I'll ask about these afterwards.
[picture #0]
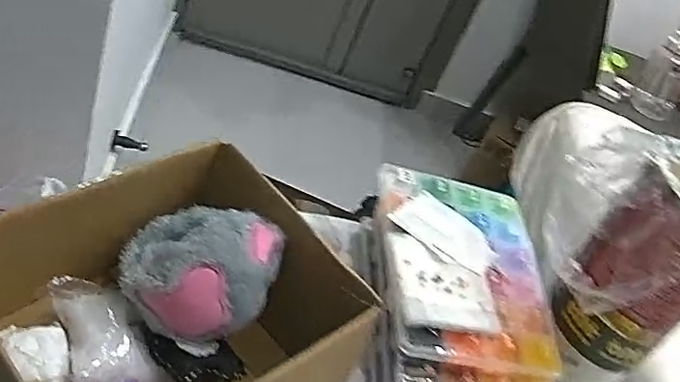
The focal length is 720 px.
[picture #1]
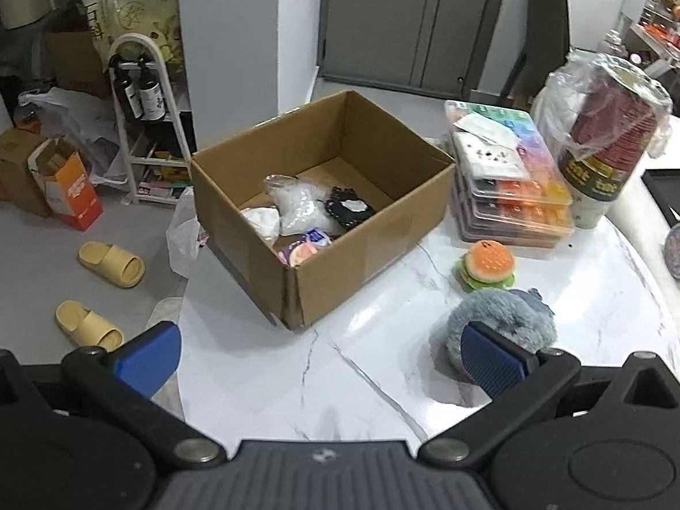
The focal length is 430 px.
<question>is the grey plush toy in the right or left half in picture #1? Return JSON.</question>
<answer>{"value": "right"}</answer>
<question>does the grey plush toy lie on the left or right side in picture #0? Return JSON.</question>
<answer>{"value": "left"}</answer>
